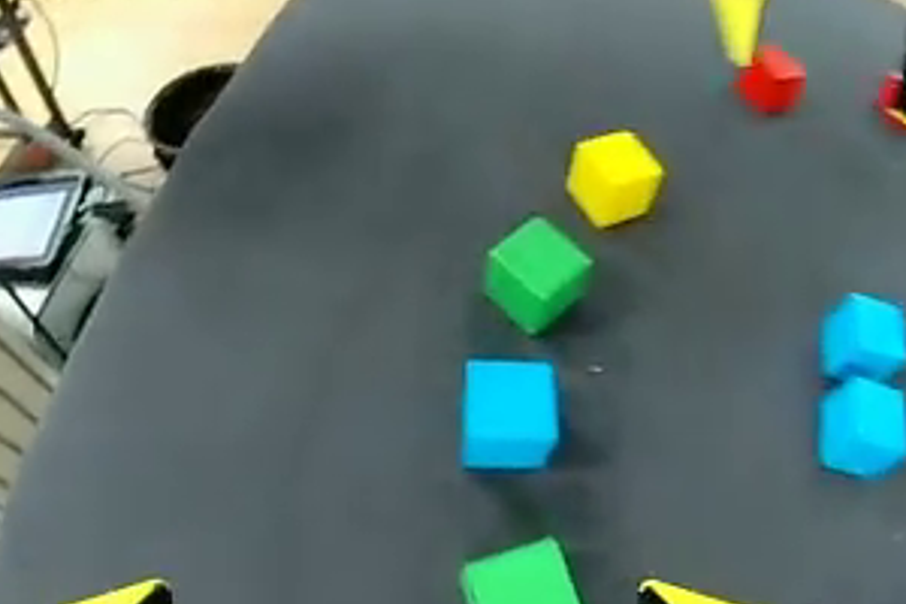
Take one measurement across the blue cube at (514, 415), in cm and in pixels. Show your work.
Real size ≈ 3.2 cm
Opposite edges: (463, 415), (557, 415)
Size in pixels = 557 - 463 = 94 px
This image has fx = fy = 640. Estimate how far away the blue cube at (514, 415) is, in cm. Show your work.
Depth = focal length × real size / size in pixels = 640 × 3.2 / 94 = 21.8 cm
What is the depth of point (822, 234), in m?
0.30
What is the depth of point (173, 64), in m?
1.56
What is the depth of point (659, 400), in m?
0.25
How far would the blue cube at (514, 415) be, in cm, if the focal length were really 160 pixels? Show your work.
Depth = focal length × real size / size in pixels = 160 × 3.2 / 94 = 5.4 cm
